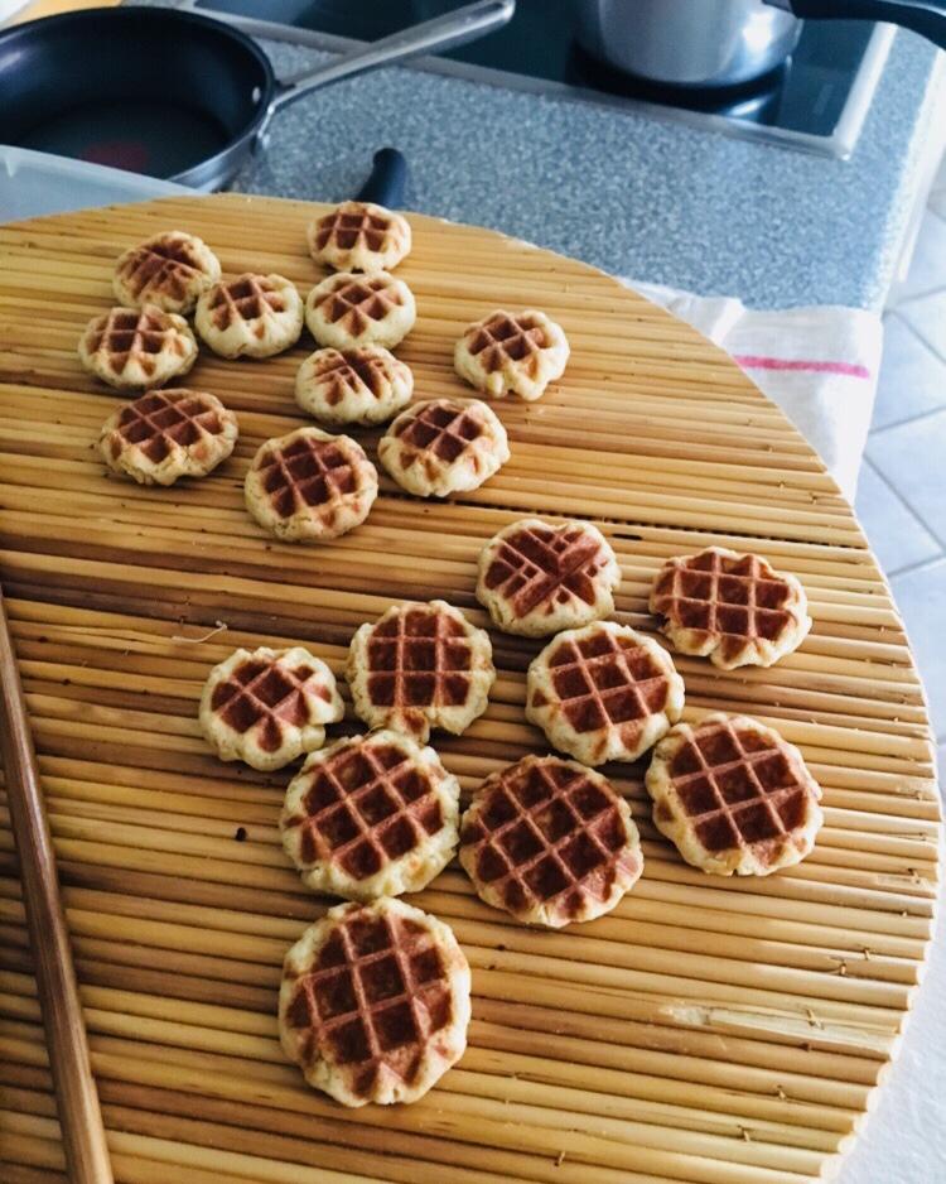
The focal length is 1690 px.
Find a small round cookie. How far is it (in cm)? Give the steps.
Pixel: (375, 1004)
Endpoints: (350, 1105), (400, 900)
Apparent span = √((400 - 350)² + (1105 - 900)²) = 211 px
Actual span ≈ 7.0 cm
Depth = focal length · actual span / apparent span = 1690 · 7.0 / 211 = 56.1 cm
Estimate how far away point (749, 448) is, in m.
0.686
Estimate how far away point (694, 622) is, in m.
0.631
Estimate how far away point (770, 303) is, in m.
0.800
